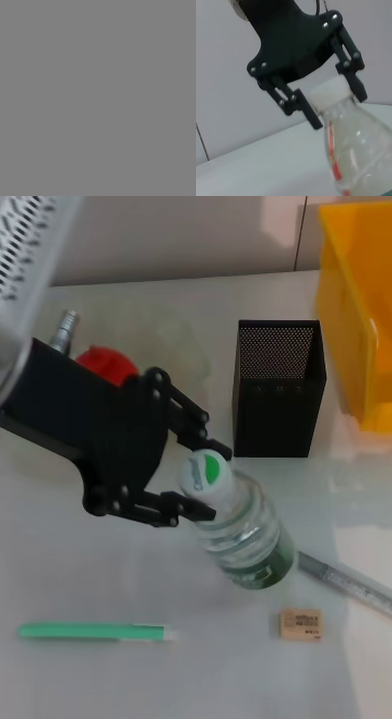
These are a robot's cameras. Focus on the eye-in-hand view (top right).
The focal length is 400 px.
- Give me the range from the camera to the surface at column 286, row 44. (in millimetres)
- ~366 millimetres.
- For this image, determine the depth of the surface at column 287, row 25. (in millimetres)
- ~374 millimetres.
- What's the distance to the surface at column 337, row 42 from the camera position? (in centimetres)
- ~35.8 centimetres.
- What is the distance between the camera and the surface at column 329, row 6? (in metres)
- ~1.045 metres.
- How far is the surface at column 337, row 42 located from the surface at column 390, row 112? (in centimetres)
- ~57.5 centimetres.
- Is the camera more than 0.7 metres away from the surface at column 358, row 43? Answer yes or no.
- Yes.
